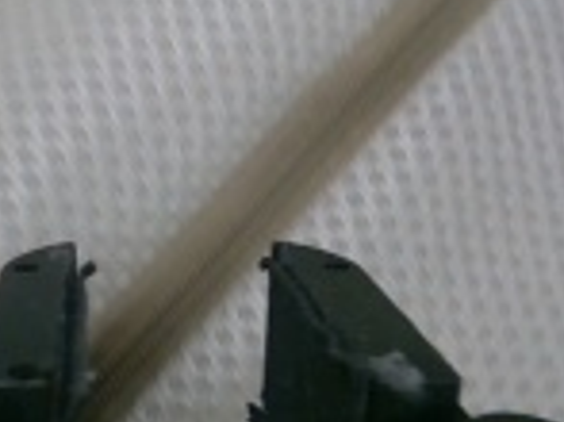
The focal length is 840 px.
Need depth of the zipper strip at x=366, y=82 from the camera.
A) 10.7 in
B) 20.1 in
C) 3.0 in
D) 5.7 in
D
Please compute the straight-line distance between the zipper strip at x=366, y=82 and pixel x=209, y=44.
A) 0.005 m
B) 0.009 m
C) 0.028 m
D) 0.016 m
C
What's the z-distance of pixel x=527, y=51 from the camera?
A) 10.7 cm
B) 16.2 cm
B
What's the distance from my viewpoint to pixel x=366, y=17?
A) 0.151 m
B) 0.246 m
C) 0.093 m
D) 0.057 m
A
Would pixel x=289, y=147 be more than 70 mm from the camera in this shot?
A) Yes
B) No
A
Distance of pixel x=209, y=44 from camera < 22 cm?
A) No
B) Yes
B
